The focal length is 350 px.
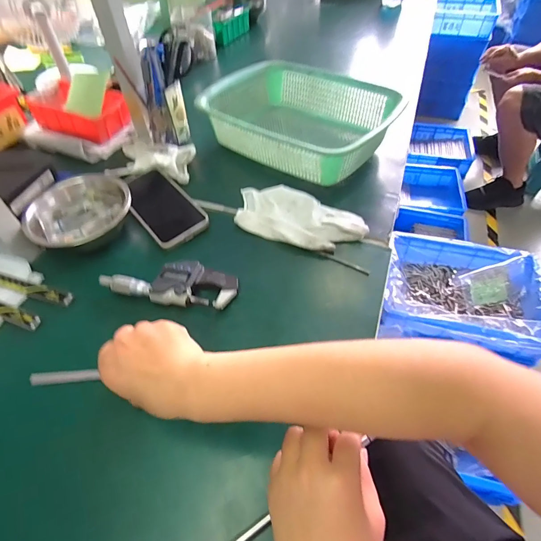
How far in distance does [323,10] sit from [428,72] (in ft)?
2.599

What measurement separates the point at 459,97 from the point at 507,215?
0.655m

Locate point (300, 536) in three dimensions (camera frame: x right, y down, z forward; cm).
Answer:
(2.0, 17.3, 22.7)

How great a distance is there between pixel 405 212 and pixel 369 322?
113.2 cm

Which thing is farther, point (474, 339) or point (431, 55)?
point (431, 55)

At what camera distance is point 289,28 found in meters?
1.407

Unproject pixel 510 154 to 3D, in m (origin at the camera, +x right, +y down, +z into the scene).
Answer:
(0.865, -0.417, 1.256)

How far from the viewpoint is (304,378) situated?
23.2cm

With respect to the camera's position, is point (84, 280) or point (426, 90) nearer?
point (84, 280)

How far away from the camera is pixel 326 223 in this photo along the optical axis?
0.448 metres

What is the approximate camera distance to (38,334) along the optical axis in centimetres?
38.6

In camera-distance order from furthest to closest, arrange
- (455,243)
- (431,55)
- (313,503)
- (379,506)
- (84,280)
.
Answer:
(431,55) → (455,243) → (84,280) → (379,506) → (313,503)

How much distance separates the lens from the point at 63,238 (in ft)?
1.413

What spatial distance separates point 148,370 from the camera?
0.282 meters

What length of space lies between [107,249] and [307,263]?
26.2 cm

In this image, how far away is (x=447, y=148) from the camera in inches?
63.24

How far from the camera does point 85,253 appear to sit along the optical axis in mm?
450

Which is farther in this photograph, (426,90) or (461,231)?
(426,90)

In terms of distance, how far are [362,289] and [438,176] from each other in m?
1.317

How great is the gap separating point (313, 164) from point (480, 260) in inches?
30.23

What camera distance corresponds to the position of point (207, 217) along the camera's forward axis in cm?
46.7

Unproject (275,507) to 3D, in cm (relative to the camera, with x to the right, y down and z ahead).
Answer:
(0.3, 16.8, 24.8)

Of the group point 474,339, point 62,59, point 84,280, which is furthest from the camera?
point 474,339
